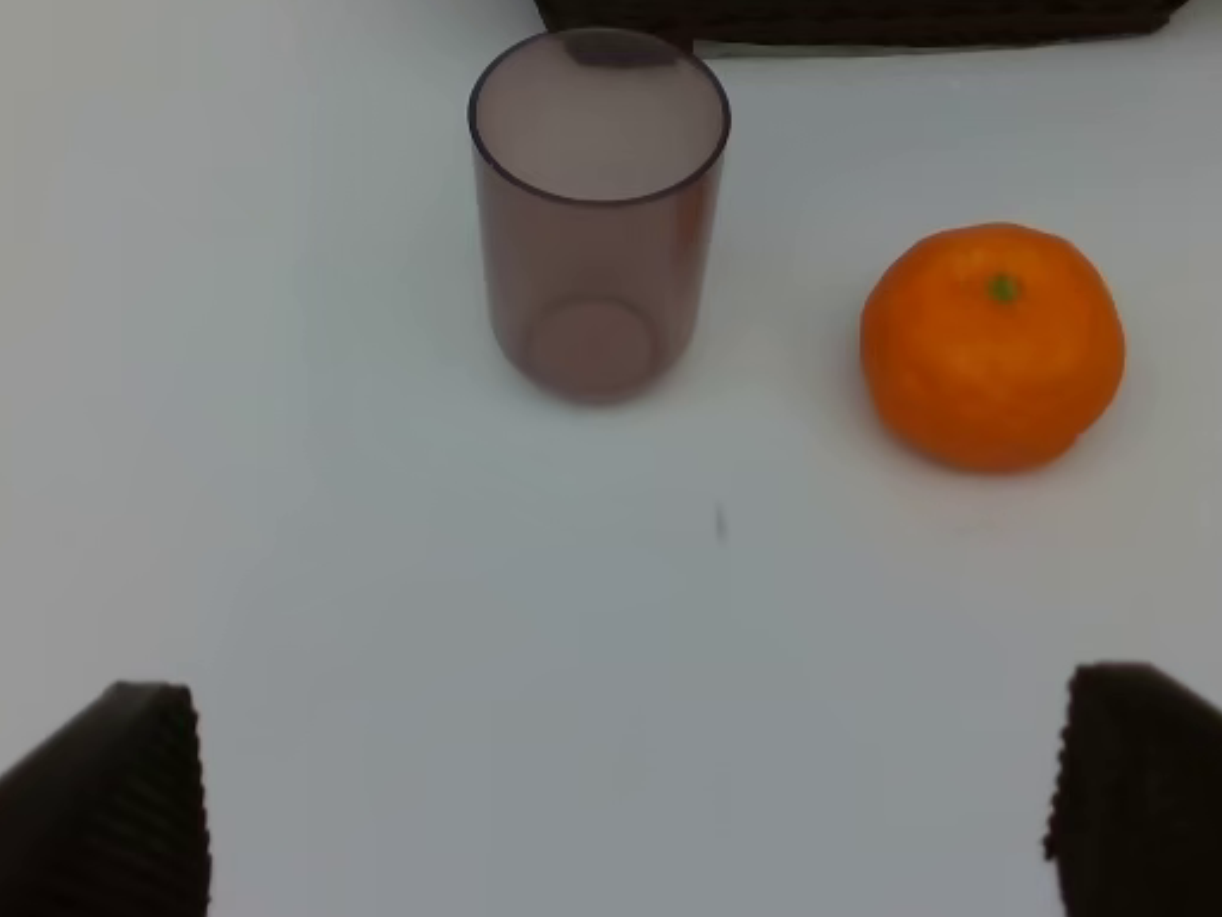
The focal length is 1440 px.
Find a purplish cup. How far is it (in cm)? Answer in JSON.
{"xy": [599, 215], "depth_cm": 36.9}
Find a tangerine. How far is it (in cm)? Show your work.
Pixel: (992, 346)
Edges: (861, 348), (1123, 348)
Span in pixels = 1123 − 861 = 262 px
Real span ≈ 7.2 cm
Distance from the camera = focal length × real span ÷ span in pixels = 1440 × 7.2 ÷ 262 = 39.6 cm
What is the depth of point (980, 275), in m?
0.415
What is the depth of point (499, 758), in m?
0.378
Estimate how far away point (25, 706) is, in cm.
38.4
